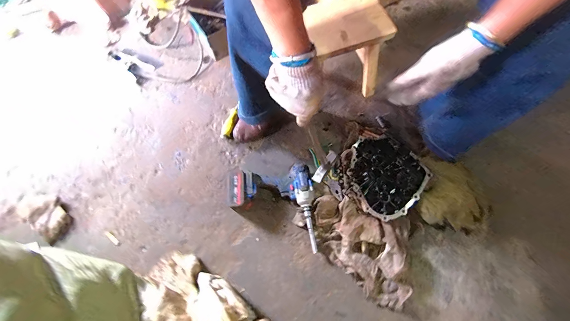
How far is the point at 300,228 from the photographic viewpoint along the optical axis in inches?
31.02

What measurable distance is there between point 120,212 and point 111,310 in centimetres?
30.0

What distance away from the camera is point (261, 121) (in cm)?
81.7

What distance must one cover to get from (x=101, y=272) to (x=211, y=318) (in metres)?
0.288

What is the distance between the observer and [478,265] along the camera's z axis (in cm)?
74.6

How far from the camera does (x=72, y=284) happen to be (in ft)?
1.848

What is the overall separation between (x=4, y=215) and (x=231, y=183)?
29.29 inches

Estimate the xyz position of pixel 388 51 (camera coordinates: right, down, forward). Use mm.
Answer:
(434, -457, 1094)

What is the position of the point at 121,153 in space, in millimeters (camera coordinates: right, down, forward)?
(-557, -25, 886)

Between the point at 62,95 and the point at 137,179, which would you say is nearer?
the point at 137,179

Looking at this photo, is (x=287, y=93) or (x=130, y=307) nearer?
(x=287, y=93)

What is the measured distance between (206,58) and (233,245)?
2.249 ft

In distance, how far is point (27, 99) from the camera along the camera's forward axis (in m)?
0.991

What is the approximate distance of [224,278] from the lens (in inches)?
28.74

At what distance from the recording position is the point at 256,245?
2.541 ft

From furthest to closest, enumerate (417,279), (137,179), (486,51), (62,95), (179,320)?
1. (62,95)
2. (137,179)
3. (417,279)
4. (179,320)
5. (486,51)

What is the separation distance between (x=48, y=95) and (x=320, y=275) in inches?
47.00

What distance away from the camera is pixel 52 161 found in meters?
0.884

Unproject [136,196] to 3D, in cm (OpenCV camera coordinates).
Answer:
(-47.4, 11.4, 83.1)

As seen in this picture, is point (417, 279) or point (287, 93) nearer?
point (287, 93)

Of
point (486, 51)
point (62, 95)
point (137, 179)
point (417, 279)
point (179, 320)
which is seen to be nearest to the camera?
point (486, 51)

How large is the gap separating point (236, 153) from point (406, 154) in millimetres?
535

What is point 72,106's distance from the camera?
0.988 metres
